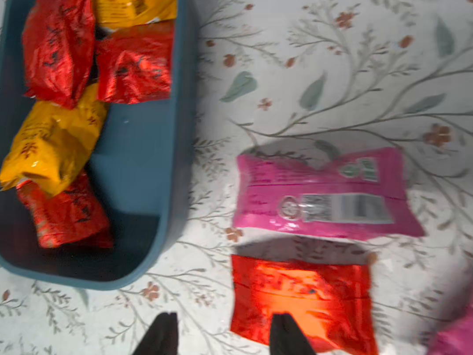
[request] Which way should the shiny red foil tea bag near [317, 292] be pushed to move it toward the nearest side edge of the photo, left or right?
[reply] right
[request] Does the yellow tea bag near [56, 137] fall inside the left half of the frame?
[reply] yes
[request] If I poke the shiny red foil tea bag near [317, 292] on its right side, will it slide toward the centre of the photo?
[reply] yes
